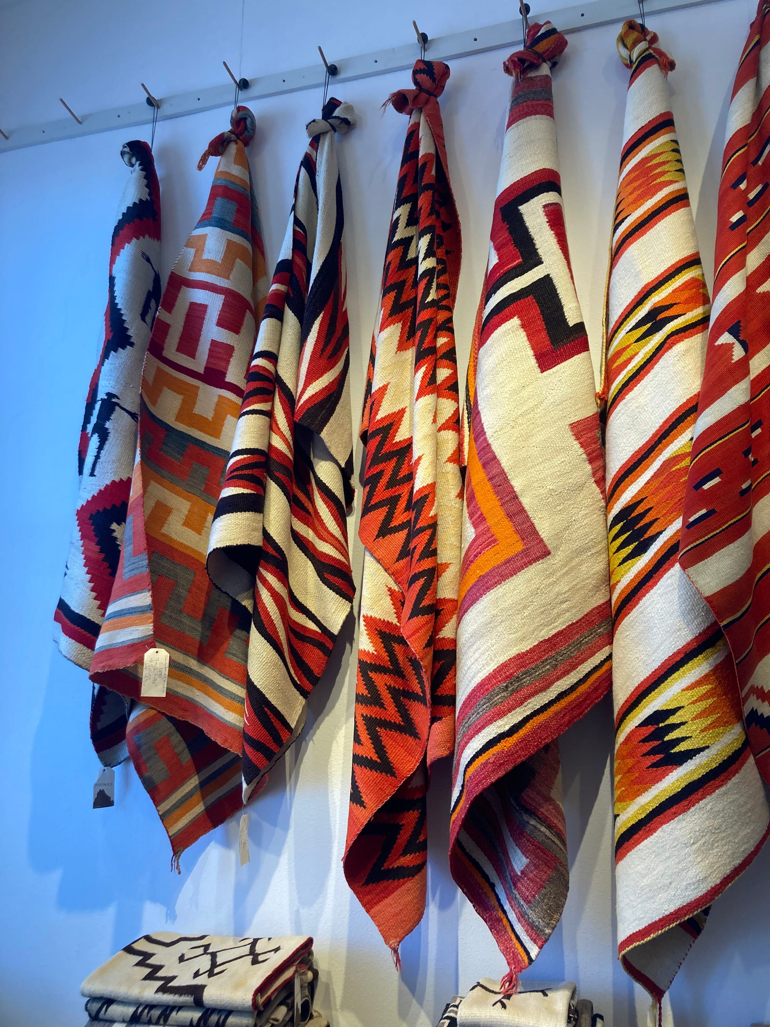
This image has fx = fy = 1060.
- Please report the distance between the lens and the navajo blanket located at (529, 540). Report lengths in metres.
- 1.60m.
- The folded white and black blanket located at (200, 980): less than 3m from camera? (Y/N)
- Y.
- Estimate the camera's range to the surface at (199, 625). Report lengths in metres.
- 1.84m.
